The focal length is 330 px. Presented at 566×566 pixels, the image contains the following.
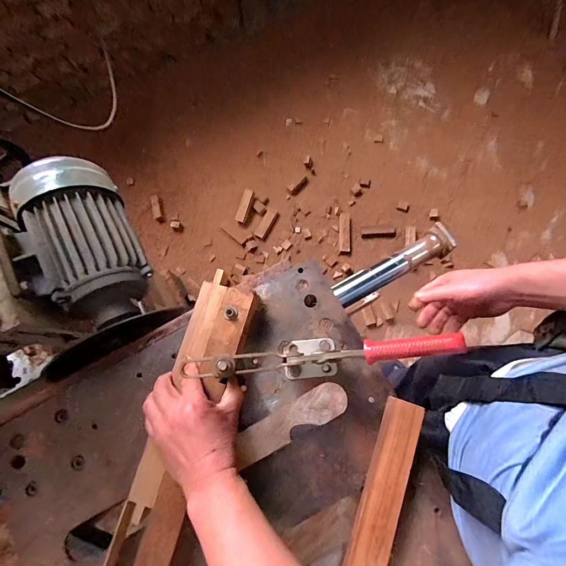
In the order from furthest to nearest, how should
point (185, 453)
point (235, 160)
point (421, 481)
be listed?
point (235, 160) > point (421, 481) > point (185, 453)

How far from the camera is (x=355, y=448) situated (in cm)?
42.4

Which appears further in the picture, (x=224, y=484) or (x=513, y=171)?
(x=513, y=171)

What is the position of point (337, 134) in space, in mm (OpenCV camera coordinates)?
(246, -674, 1511)

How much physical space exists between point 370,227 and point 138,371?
113.2 centimetres

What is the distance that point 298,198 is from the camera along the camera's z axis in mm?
1432

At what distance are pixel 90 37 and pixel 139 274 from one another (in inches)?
57.74

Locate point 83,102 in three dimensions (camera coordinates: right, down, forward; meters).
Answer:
(-0.930, -0.840, 1.555)

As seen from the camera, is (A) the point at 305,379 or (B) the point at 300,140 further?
(B) the point at 300,140

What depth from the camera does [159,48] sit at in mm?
1636

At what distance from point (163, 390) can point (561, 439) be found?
380 mm

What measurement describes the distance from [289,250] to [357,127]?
0.673m

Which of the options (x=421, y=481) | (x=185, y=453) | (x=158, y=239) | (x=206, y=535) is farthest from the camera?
(x=158, y=239)

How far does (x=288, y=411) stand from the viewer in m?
0.441

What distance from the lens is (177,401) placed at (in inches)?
15.09

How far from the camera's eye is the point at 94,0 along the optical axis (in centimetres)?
136.9

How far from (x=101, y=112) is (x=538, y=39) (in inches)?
78.58

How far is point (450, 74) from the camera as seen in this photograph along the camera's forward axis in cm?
168.1

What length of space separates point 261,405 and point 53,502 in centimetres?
28.8

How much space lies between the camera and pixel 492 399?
357mm

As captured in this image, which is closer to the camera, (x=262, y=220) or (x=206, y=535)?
(x=206, y=535)

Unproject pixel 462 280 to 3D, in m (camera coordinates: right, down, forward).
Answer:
(0.257, -0.004, 0.477)

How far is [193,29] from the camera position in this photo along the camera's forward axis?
1.606 meters
